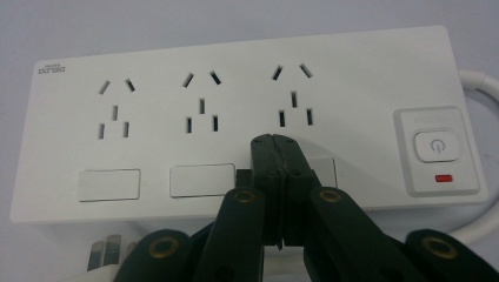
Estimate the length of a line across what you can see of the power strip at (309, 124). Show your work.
Actual size ~ 21.2 cm
Edges: (22, 146), (467, 113)
Apparent size = sqrt((467 - 22)**2 + (146 - 113)**2) = 446 px
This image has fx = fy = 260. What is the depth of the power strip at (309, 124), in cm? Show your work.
Distance = focal length * actual size / apparent size = 260 * 21.2 / 446 = 12.4 cm
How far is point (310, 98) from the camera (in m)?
0.12
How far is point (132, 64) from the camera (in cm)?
13.3
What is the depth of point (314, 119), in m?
0.12
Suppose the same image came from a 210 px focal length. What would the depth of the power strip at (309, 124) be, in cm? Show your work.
Distance = focal length * actual size / apparent size = 210 * 21.2 / 446 = 10.0 cm
